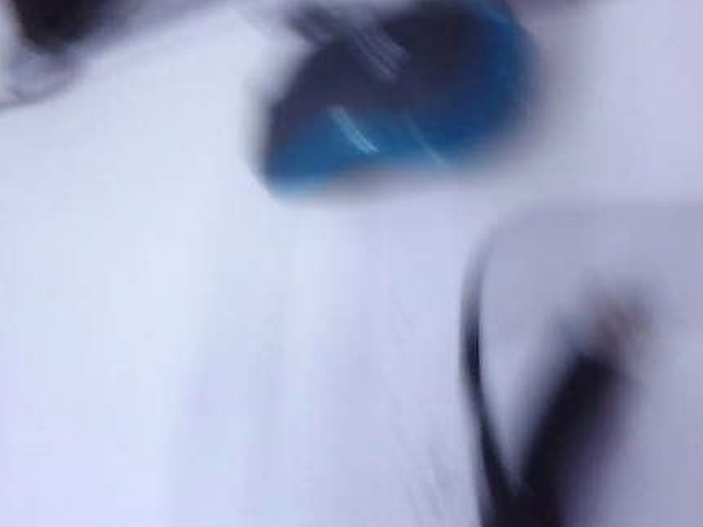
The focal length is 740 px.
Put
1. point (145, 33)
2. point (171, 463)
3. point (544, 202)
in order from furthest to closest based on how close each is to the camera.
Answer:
point (145, 33)
point (171, 463)
point (544, 202)

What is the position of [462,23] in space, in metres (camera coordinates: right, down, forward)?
(0.031, -0.067, 0.210)

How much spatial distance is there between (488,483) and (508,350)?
3.3 centimetres

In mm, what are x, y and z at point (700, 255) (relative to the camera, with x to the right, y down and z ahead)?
(80, -2, 176)

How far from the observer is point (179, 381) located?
25.8 cm

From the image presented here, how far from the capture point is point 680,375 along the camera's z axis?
0.169m

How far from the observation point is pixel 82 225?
1.066 feet

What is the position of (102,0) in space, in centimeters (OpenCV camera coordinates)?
(-12.7, -13.4, 37.8)

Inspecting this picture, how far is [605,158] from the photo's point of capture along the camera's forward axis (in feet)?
0.653

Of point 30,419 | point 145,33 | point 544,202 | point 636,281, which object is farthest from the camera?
point 145,33

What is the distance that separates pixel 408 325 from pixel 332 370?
2.8 centimetres

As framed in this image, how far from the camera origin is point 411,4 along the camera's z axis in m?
0.215

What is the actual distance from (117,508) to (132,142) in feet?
0.511

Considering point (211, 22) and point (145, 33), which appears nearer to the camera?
point (211, 22)

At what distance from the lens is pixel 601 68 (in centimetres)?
21.0

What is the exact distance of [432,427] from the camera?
199mm

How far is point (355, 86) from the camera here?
0.215m

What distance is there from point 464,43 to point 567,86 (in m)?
0.032

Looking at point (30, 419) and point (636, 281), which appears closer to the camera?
point (636, 281)

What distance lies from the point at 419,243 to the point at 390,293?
17 millimetres

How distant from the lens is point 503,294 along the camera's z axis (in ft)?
0.659

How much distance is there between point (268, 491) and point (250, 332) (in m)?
0.052

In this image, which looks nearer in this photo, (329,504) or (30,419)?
(329,504)
